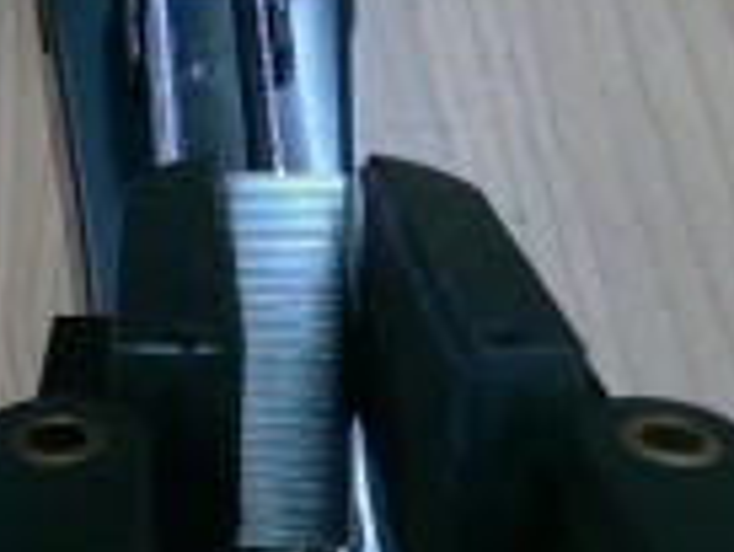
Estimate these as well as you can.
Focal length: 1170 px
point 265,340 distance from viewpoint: 4.1 inches.
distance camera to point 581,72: 8.1 inches.
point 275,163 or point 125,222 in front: Point 125,222.
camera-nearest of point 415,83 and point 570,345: Point 570,345.
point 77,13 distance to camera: 7.1 inches.
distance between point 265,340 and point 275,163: 2.1 inches.
